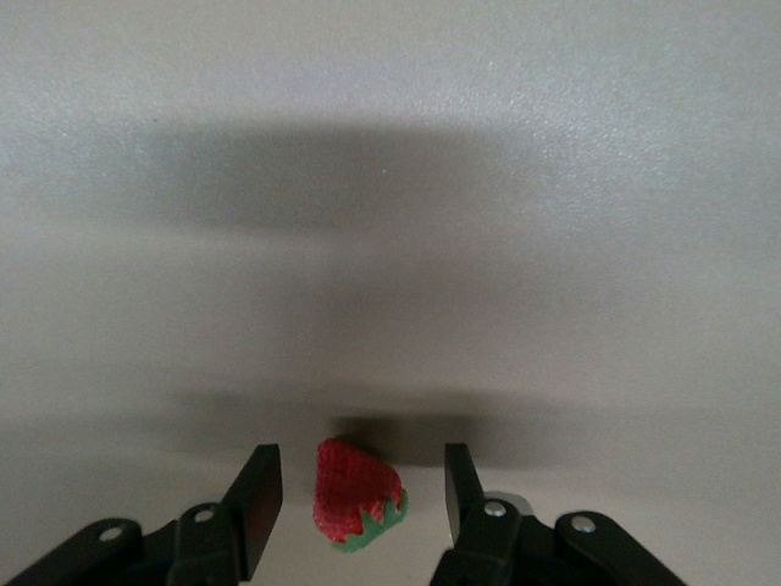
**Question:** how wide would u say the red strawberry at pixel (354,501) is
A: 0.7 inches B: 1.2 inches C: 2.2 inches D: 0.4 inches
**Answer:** B: 1.2 inches

